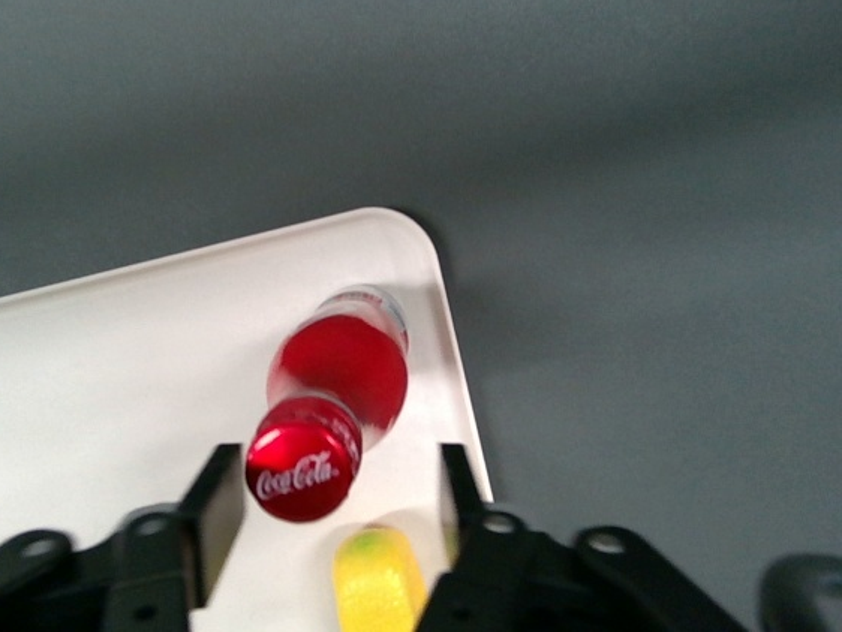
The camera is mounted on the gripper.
Query: camera to the red cap located at (304, 453) distance pls
Answer in cm. Answer in a sentence.
Result: Its depth is about 14.0 cm.
Query: Quick check: width of the red cap located at (304, 453)? Answer in cm. Answer in a sentence.
Result: That'd be about 2.6 cm.
